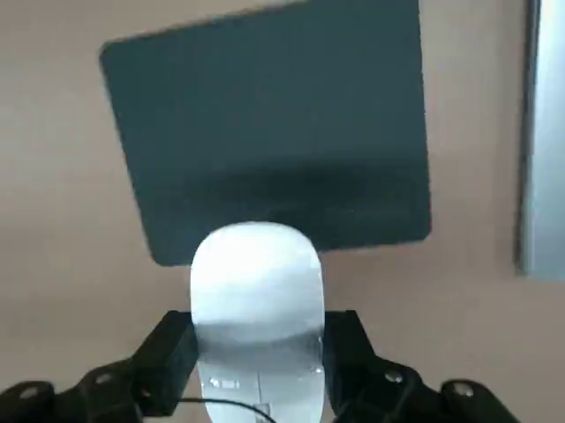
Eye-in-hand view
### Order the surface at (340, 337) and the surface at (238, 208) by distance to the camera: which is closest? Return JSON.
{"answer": "surface at (340, 337)"}

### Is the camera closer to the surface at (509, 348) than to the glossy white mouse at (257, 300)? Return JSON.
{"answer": false}

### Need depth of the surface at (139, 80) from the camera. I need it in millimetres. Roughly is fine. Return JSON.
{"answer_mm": 225}

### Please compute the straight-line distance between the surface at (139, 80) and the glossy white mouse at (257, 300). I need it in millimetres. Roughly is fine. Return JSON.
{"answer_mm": 178}

